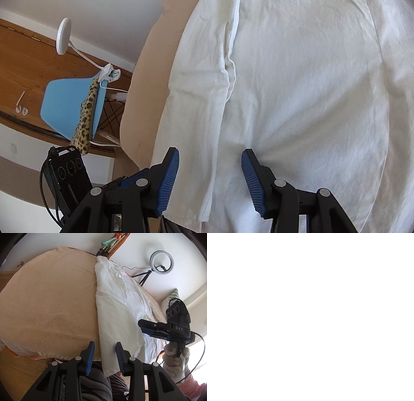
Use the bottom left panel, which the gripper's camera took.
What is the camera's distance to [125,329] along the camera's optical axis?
174mm

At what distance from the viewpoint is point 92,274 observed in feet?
0.778

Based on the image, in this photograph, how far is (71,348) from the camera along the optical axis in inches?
4.34

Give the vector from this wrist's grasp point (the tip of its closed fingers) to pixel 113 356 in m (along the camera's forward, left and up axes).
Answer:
(0.002, -0.016, -0.028)

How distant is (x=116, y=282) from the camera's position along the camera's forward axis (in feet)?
0.896

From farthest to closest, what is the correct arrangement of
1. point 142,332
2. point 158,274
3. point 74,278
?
point 158,274 → point 142,332 → point 74,278

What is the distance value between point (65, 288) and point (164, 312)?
3.655 feet

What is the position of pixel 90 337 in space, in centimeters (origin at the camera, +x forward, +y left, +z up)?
(13.6, 2.4, -2.6)

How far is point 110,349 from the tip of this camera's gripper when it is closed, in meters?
0.018

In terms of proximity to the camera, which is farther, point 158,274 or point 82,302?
point 158,274

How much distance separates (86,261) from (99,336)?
0.341 metres

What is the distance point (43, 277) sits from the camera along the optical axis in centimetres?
13.0

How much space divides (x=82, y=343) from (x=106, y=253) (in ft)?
1.949

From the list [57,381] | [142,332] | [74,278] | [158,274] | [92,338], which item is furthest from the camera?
[158,274]

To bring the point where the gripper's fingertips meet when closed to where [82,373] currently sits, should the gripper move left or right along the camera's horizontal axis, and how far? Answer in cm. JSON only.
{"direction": "left", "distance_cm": 2.1}

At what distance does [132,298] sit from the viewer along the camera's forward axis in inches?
11.76

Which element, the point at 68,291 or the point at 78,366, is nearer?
the point at 78,366

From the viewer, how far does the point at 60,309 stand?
0.126 m

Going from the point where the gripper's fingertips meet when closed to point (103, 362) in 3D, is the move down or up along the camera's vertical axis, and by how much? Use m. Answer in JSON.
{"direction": "down", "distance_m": 0.036}

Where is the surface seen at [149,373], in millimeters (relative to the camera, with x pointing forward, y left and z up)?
(59, -46, -53)

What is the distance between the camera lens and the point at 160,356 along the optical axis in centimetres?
107.9

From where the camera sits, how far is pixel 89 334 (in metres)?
0.137

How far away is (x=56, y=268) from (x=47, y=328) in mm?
189

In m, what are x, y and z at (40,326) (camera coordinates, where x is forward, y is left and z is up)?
(0.096, 0.101, -0.008)

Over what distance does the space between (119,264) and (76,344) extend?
2.278ft

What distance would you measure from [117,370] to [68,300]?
0.537 feet
